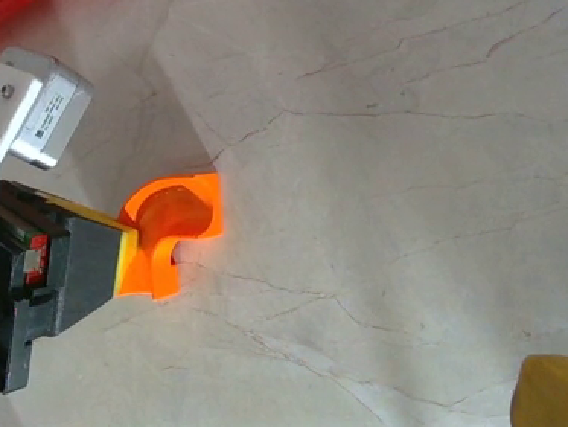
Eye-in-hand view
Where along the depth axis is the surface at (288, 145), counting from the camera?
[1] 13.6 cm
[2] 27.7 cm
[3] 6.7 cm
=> 2
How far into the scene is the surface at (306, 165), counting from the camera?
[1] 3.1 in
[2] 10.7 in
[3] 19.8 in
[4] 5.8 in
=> 2
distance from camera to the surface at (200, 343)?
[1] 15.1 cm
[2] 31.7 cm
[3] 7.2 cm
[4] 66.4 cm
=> 2
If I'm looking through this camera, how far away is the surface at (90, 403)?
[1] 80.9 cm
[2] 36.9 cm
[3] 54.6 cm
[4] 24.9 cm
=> 2
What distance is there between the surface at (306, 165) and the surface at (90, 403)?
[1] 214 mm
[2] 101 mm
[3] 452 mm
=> 1
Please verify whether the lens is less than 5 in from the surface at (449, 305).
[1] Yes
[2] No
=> 2
